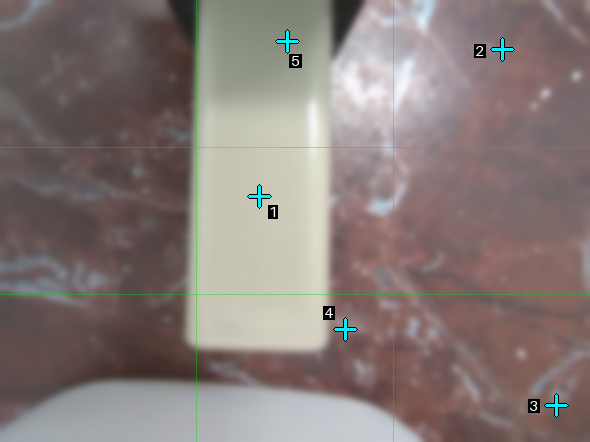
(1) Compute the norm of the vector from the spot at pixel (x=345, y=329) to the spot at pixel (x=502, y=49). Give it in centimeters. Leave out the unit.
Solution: 11.6
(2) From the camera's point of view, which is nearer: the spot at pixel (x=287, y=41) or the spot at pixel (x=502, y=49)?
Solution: spot at pixel (x=287, y=41)
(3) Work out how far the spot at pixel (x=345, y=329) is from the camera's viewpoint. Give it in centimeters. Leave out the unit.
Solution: 12.1
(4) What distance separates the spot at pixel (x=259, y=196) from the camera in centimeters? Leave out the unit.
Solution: 6.3
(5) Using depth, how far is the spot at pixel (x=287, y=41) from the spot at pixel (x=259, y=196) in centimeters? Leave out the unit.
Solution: 2.9
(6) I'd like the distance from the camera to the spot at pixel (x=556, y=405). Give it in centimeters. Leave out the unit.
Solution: 13.5
